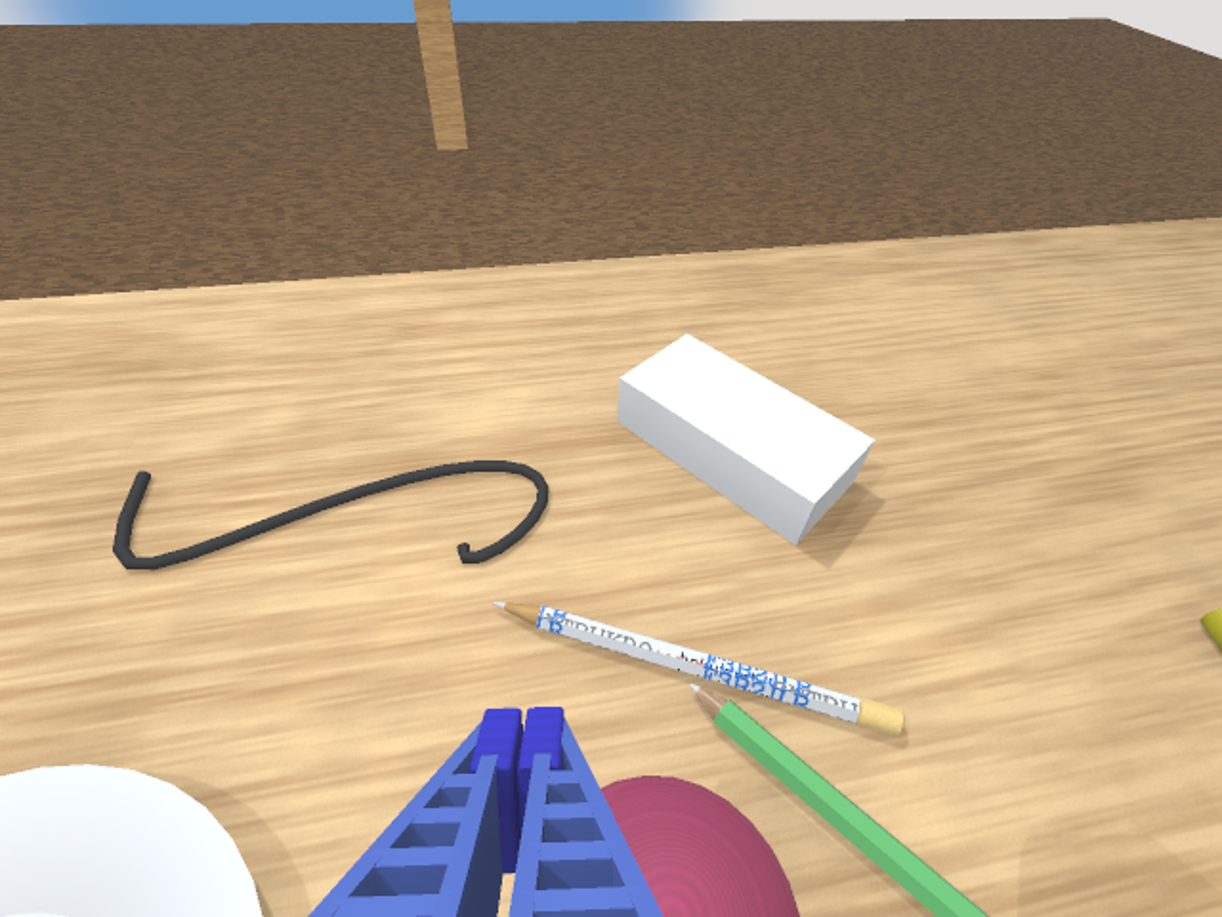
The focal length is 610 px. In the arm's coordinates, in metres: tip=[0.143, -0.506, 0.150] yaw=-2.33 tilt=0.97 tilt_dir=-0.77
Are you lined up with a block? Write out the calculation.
Block: pixel (743, 434)
Going straight down, the gripper lands at: (547, 860)
Error right in the image: about 0.079 m
Error up in the image: about 0.148 m
Image right, in the arm's axes = (cos(yaw), sin(yaw)) = (cos(-2.33), sin(-2.33)) = (-0.688, -0.725)
Image up, in the arm's axes = (-sin(yaw), cos(yaw)) = (0.725, -0.688)
Move = error right * image right + error up * image up = 0.079 * (-0.688, -0.725) + 0.148 * (0.725, -0.688) = (0.053, -0.159) m
Goal = tip + move = (0.143, -0.506) + (0.053, -0.159) = (0.196, -0.665) m
Length of the move = sqrt(0.053^2 + (-0.159)^2) = 0.168 m
Lined up (within 0.02 m)? 0.168 >= 0.02, so no
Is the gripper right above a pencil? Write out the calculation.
Pencil: pixel (715, 667)
Going straight down, the gripper lands at: (547, 860)
Error right in the image: about 0.057 m
Error up in the image: about 0.054 m
Image right, in the arm's axes = (cos(yaw), sin(yaw)) = (cos(-2.33), sin(-2.33)) = (-0.688, -0.725)
Image up, in the arm's axes = (-sin(yaw), cos(yaw)) = (0.725, -0.688)
Move = error right * image right + error up * image up = 0.057 * (-0.688, -0.725) + 0.054 * (0.725, -0.688) = (0.000, -0.078) m
Goal = tip + move = (0.143, -0.506) + (0.000, -0.078) = (0.143, -0.584) m
Length of the move = sqrt(0.000^2 + (-0.078)^2) = 0.078 m
Lined up (within 0.02 m)? 0.078 >= 0.02, so no
